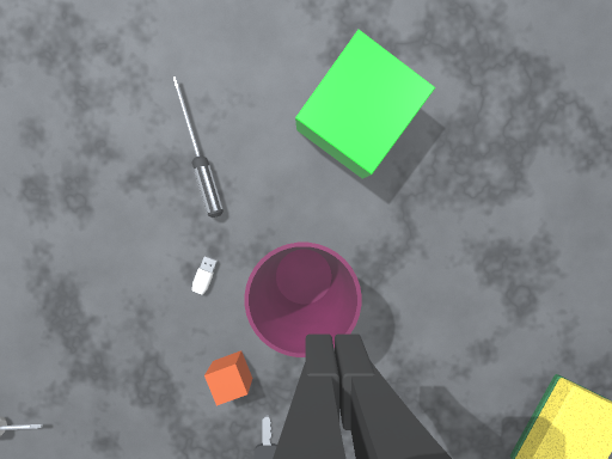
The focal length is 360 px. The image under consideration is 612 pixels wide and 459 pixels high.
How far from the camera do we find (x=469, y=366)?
345mm

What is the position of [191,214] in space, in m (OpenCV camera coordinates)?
(-0.106, -0.014, 0.335)

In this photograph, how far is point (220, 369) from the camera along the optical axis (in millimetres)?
315

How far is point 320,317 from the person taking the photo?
302 mm

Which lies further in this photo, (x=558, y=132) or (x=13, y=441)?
(x=13, y=441)

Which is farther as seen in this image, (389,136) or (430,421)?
(430,421)

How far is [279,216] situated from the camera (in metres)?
0.335

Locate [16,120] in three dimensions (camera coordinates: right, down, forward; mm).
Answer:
(-264, -100, 329)

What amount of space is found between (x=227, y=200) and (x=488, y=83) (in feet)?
0.851

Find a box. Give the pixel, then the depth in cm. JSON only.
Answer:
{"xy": [362, 105], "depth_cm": 28.0}

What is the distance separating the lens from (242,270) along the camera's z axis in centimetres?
33.8

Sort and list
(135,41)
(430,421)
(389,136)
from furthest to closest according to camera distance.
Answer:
1. (430,421)
2. (135,41)
3. (389,136)

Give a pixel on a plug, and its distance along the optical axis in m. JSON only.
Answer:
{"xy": [203, 275], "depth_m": 0.330}

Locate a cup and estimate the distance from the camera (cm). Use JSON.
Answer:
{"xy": [301, 297], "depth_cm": 33.6}

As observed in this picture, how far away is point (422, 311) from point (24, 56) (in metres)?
0.432

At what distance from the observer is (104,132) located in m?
0.330

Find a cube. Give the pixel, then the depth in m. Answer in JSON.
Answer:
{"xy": [228, 378], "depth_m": 0.315}

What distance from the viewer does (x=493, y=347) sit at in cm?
34.3

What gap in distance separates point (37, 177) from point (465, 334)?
425 millimetres

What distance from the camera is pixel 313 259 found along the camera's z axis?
33.4cm

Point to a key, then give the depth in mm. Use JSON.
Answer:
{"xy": [267, 445], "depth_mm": 347}

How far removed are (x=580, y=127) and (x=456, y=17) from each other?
15.1cm

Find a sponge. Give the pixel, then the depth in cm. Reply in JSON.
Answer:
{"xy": [567, 424], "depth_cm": 32.1}
